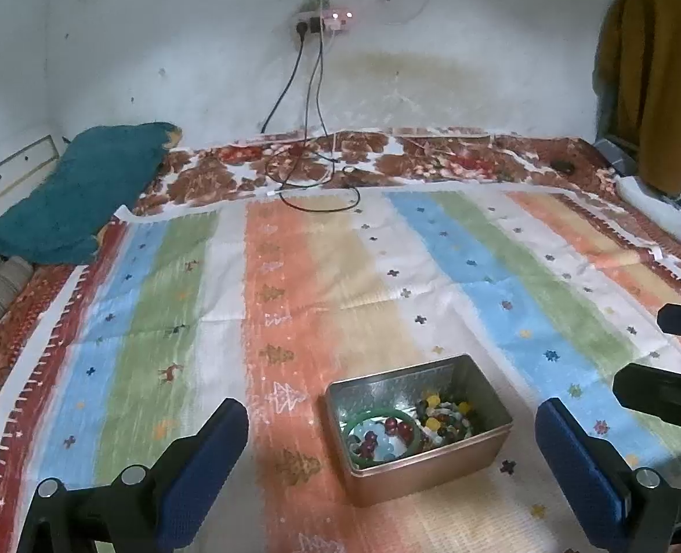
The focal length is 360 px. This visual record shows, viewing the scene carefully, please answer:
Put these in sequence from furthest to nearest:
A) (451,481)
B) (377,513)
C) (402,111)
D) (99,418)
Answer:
(402,111), (99,418), (451,481), (377,513)

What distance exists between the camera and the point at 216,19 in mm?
837

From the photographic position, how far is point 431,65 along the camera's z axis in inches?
39.67

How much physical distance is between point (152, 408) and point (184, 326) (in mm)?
136

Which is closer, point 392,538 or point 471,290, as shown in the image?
point 392,538

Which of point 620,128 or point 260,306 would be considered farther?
point 620,128

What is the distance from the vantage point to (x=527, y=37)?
3.088 ft

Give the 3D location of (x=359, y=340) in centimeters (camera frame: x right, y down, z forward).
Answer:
(2.3, 7.9, 43.5)

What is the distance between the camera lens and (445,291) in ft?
1.670

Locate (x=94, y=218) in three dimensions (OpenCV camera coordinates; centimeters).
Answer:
(-57.0, -14.1, 67.0)

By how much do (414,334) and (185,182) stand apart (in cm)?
76.6

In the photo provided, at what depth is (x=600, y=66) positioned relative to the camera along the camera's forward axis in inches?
37.56

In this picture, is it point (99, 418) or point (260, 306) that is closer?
point (99, 418)

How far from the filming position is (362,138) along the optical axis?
106.4cm

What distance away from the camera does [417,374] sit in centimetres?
31.7

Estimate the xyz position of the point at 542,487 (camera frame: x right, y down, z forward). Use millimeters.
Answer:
(180, 193, 245)

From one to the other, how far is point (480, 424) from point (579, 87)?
1.440 metres

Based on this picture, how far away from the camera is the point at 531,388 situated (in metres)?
0.351

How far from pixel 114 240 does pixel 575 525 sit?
88.4cm

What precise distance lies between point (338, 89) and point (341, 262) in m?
0.727

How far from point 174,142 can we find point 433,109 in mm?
864

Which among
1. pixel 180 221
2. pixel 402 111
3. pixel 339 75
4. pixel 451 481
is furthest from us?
pixel 402 111

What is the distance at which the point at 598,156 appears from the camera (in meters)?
1.042
